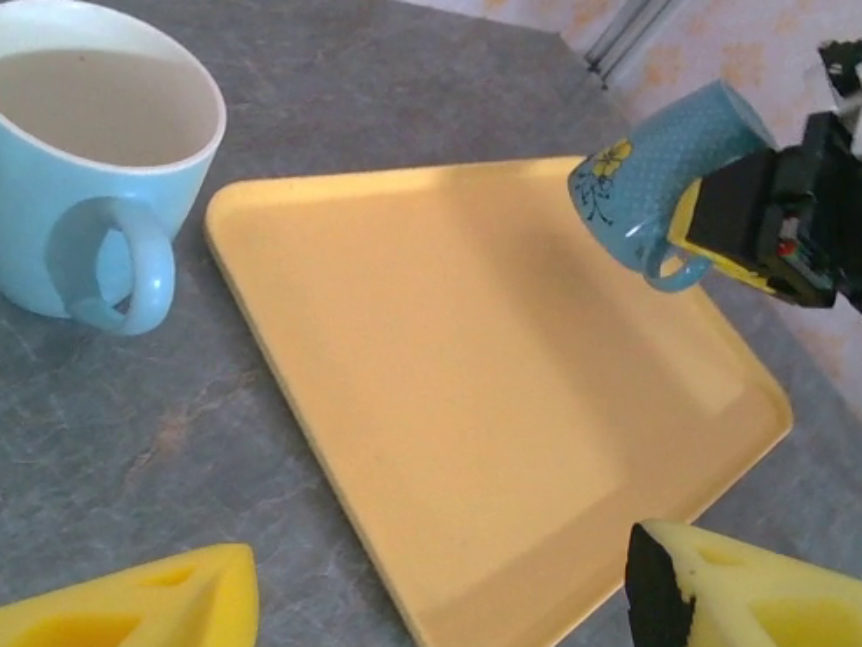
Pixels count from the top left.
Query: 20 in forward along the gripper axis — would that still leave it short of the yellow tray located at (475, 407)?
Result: No.
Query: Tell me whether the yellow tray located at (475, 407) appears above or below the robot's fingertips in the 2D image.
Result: Above.
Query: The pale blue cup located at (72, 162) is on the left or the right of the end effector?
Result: Left.
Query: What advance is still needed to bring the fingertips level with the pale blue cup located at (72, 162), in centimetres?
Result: ~13.2 cm.
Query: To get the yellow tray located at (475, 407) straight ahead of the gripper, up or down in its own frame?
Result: Down.
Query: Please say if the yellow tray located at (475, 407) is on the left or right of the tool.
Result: Right.
